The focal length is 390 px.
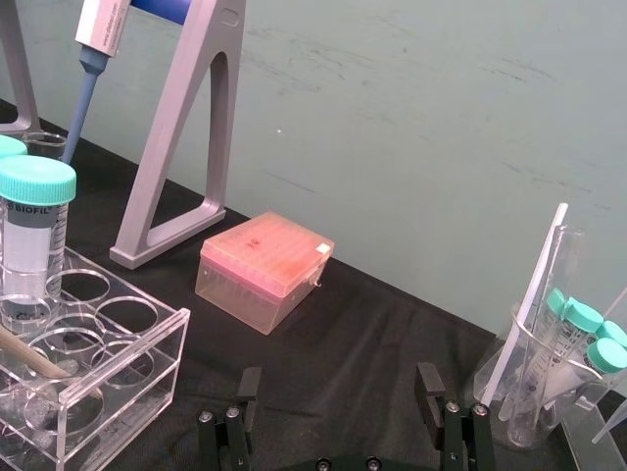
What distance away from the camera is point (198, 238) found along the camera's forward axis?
1.396ft

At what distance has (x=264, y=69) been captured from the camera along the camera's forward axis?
72.0 cm

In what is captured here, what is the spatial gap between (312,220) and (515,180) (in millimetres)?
379

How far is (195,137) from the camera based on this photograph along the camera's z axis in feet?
2.674

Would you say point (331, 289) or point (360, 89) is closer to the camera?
point (331, 289)

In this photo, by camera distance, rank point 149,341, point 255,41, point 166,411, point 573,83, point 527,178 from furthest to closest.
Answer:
1. point 255,41
2. point 527,178
3. point 573,83
4. point 166,411
5. point 149,341

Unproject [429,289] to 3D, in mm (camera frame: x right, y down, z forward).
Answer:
(221, 95, 759)

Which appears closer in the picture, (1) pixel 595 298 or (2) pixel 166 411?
(2) pixel 166 411

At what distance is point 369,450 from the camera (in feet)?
0.861

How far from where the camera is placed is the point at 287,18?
0.676m

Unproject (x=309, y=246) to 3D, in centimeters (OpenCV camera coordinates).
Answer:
(-0.8, 0.5, 37.7)

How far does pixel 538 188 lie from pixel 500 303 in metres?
0.223

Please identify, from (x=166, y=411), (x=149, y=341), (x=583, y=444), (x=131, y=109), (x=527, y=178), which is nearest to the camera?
(x=149, y=341)

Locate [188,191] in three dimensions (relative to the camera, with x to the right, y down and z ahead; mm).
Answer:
(-175, -68, 525)

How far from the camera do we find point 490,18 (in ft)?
1.909

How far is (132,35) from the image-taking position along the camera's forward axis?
30.90 inches

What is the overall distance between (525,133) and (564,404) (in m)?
0.467

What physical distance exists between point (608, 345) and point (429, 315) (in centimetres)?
19.7

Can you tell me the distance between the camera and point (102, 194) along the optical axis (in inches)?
17.41

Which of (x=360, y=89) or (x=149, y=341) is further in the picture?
(x=360, y=89)

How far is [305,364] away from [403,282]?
1.618 ft

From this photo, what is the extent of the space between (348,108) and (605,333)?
1.779 ft

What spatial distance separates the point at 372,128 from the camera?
69.1 centimetres
